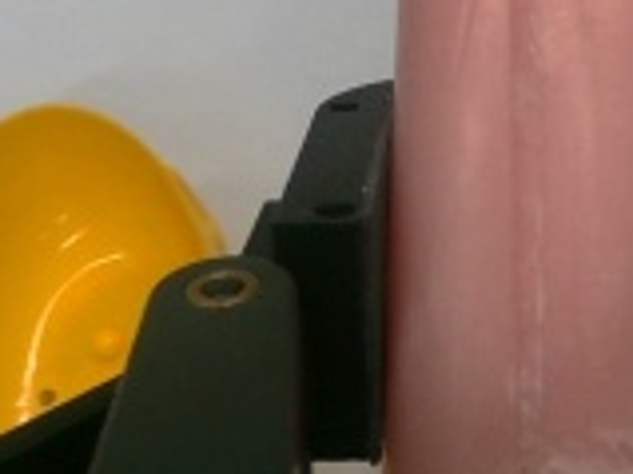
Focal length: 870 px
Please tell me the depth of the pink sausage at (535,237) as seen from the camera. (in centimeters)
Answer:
About 7.8 centimeters
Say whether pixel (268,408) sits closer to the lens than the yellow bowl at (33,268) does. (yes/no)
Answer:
Yes
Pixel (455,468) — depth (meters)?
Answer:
About 0.079 meters
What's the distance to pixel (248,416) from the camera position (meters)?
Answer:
About 0.064 meters
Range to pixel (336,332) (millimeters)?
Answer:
About 83 millimeters
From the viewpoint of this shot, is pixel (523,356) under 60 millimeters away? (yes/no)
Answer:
No
